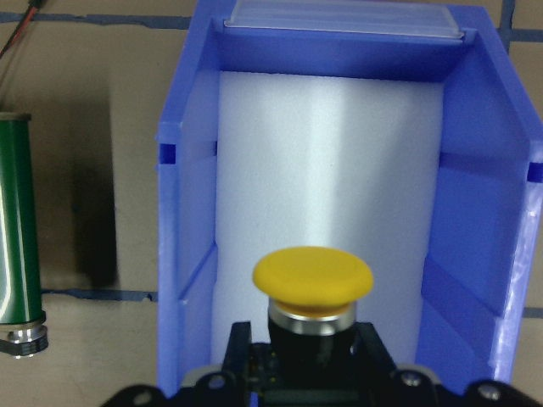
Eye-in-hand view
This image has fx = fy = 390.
Does reaching the yellow button at <311, 280> with the camera take a longer move than reaching the white foam?
No
When rendering a z-buffer whose values increase with distance from the camera, which has the smaller value, the yellow button at <311, 280> or the white foam?
The yellow button
After mirroring the image top-to-bottom, which would appear higher, the white foam or the yellow button at <311, 280>?
The yellow button
To drag a selection box from the center of the yellow button at <311, 280> to the center of the white foam in top-origin pixel coordinates, would the y displacement be positive or negative?
Negative
